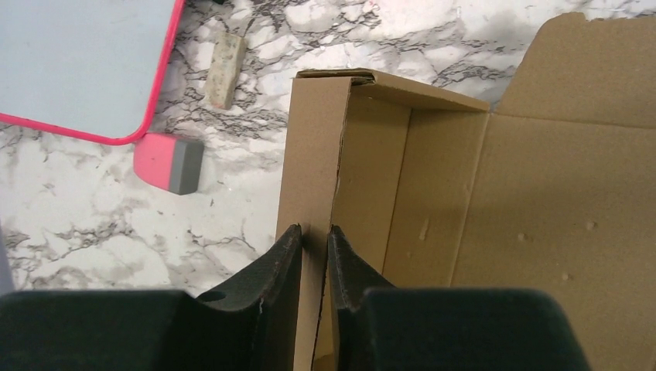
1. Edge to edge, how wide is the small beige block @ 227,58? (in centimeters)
about 2.2 centimeters
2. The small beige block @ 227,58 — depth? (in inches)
about 9.6 inches
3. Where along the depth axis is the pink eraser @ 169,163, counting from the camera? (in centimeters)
about 25.7 centimeters
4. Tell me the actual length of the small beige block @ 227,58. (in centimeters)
about 5.4 centimeters
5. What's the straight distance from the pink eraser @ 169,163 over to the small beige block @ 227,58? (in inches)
about 3.6 inches
